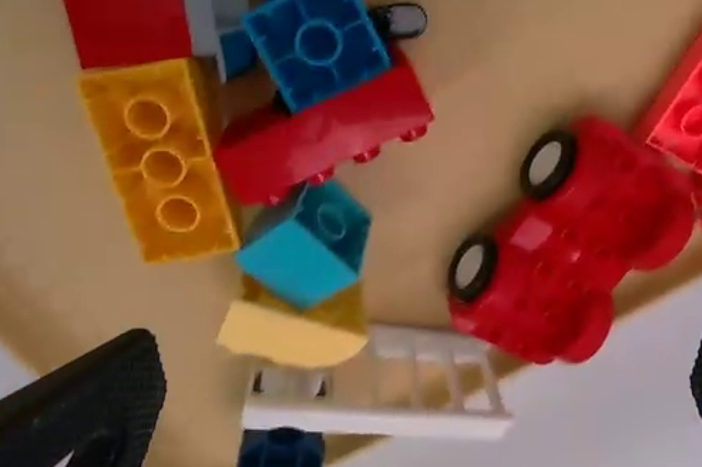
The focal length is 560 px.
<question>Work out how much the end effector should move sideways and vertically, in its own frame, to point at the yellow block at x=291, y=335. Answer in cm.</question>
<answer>left: 4.8 cm, down: 6.8 cm</answer>
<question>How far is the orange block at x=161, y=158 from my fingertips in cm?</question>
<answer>12.7 cm</answer>
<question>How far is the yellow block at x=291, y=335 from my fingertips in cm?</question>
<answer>11.2 cm</answer>
